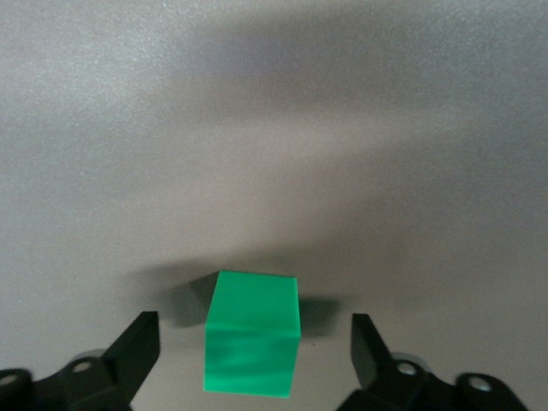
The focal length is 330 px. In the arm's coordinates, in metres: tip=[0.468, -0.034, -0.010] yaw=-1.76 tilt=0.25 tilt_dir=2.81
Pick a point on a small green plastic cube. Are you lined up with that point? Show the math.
Small green plastic cube: at (252, 342)
Where the gripper would land: (255, 334)
Gap right in the picture ≈ 0.004 m
Gap up in the picture ≈ 0.029 m, ignoring height (the point only appears below the landing spot because of the viewpoint)
Picture right, in the arm's axes = (cos(yaw), sin(yaw)) = (cos(-1.76), sin(-1.76)) = (-0.188, -0.982)
Picture up, in the arm's axes = (-sin(yaw), cos(yaw)) = (0.982, -0.188)
Move = gap right × picture right + gap up × picture up = 0.004 × (-0.188, -0.982) + 0.029 × (0.982, -0.188) = (0.028, -0.009) m
New position = tip + move = (0.468, -0.034) + (0.028, -0.009) = (0.496, -0.043) m
Length of the move = √(0.028² + (-0.009)²) = 0.029 m
Lined up (within 0.02 m)? 0.029 ≥ 0.02, so no
